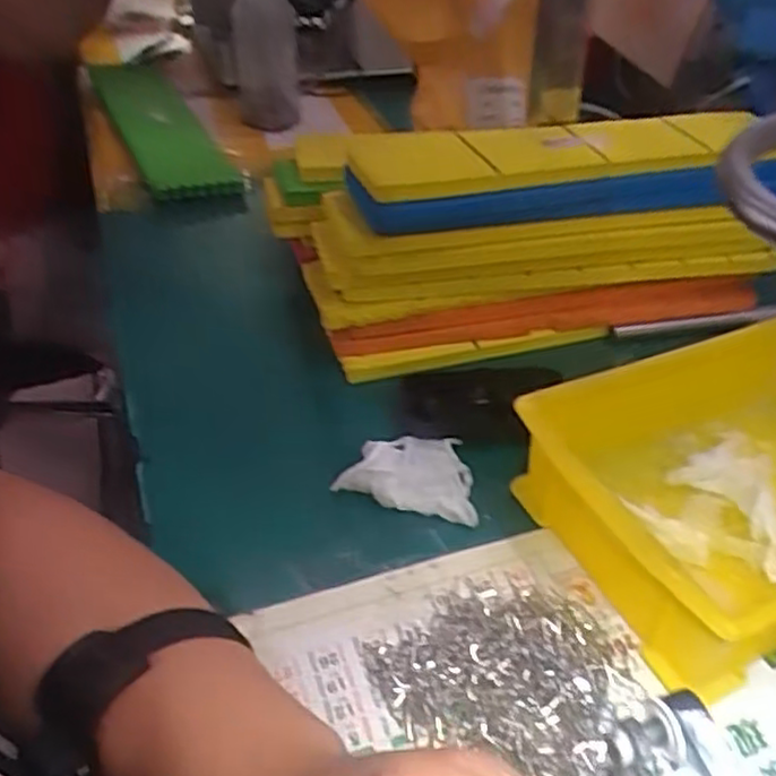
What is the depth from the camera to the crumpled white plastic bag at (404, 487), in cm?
47.7
